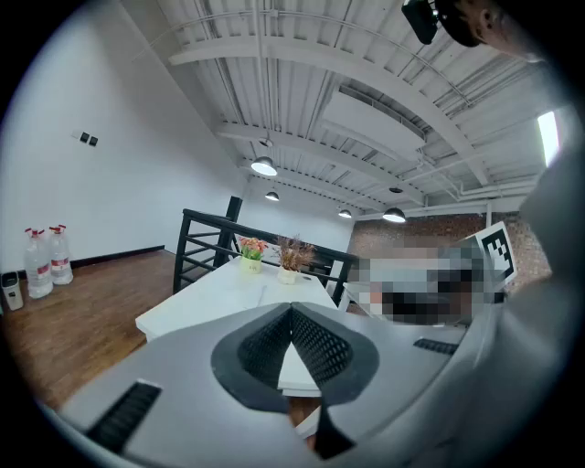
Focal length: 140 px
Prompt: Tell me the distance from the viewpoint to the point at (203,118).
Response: It's 228.2 centimetres away.

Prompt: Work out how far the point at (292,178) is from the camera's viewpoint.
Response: The depth is 553.1 centimetres.

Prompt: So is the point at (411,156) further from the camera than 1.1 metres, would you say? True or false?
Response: true

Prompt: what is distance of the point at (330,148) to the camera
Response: About 334.7 centimetres.

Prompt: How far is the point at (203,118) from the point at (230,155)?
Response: My estimate is 180.1 centimetres.

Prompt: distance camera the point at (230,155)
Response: Close to 408.2 centimetres.

